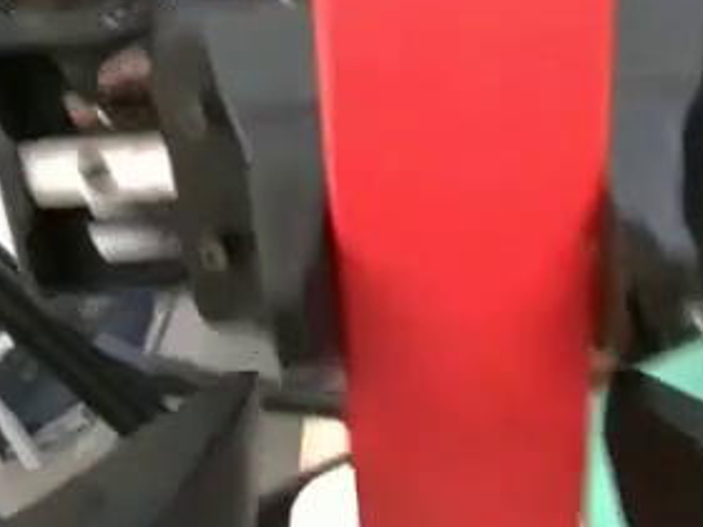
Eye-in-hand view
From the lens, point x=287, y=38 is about 13.1 cm away.
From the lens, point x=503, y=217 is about 9.2 cm away.
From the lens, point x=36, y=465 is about 239.5 cm away.
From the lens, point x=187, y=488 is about 7.4 cm away.
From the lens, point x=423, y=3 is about 8.5 cm away.
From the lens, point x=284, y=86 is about 12.7 cm away.
